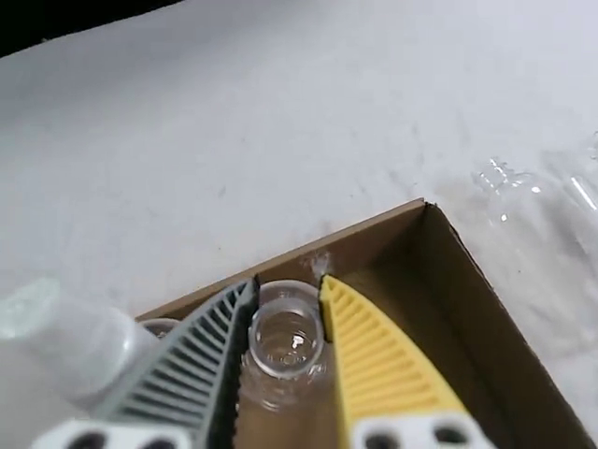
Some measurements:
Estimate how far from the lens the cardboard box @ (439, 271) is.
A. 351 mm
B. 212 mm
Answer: B.
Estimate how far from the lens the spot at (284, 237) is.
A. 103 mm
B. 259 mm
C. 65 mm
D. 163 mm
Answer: B.
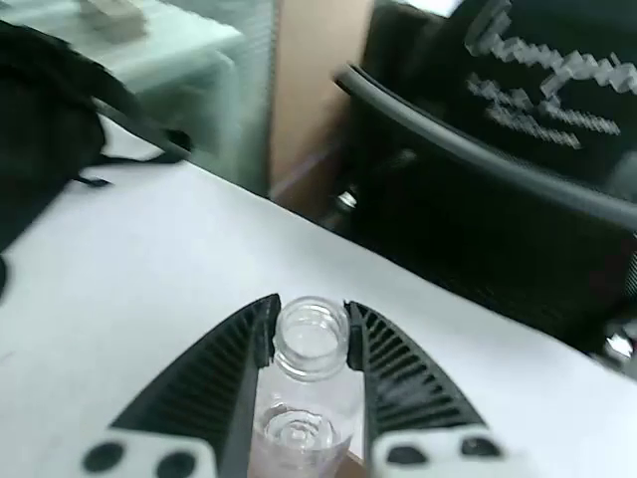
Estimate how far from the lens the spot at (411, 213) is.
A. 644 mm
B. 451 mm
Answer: A.
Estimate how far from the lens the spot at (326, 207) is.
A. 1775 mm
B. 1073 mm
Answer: A.
